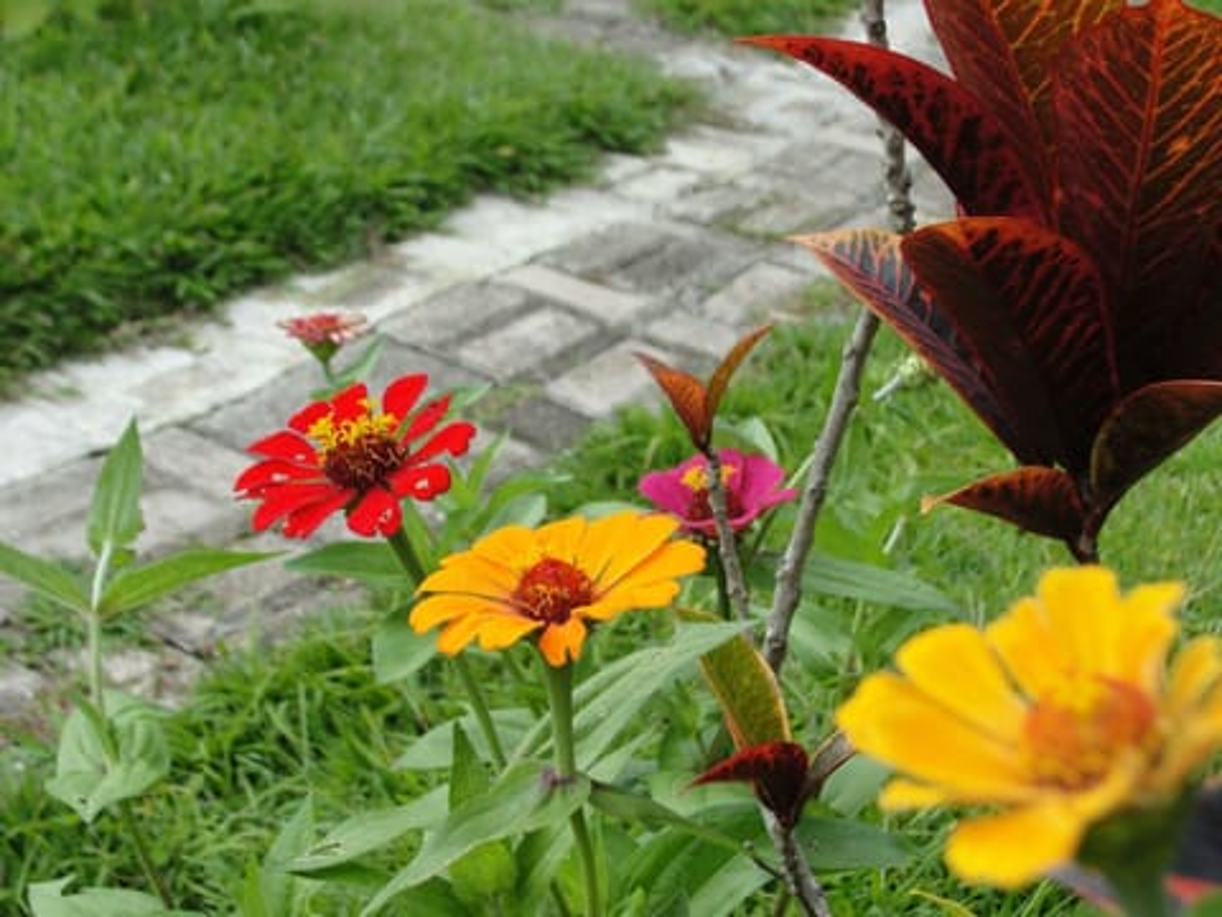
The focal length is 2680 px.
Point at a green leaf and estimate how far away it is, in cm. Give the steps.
Pixel: (630, 689)
Edge pixels: (515, 755), (737, 622)
Size in pixels = √((737 − 515)² + (755 − 622)²) = 259 px
True size ≈ 6.0 cm
Distance from the camera = focal length × true size / size in pixels = 2680 × 6.0 / 259 = 62.1 cm
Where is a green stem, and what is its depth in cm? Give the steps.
Pixel: (459, 661)
Edge pixels: (395, 531), (502, 767)
Size in pixels = √((502 − 395)² + (767 − 531)²) = 259 px
True size ≈ 6.5 cm
Distance from the camera = focal length × true size / size in pixels = 2680 × 6.5 / 259 = 67.3 cm
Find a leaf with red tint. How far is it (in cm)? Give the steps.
Pixel: (930, 120)
Edge pixels: (742, 39), (1045, 205)
Size in pixels = √((1045 − 742)² + (205 − 39)²) = 345 px
True size ≈ 8.3 cm
Distance from the camera = focal length × true size / size in pixels = 2680 × 8.3 / 345 = 64.5 cm
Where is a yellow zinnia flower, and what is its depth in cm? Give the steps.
Pixel: (553, 582)
Edge pixels: (411, 617), (701, 548)
Size in pixels = √((701 − 411)² + (617 − 548)²) = 298 px
True size ≈ 6.6 cm
Distance from the camera = focal length × true size / size in pixels = 2680 × 6.6 / 298 = 59.4 cm
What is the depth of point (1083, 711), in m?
0.409
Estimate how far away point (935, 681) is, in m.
0.415
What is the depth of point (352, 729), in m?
0.984
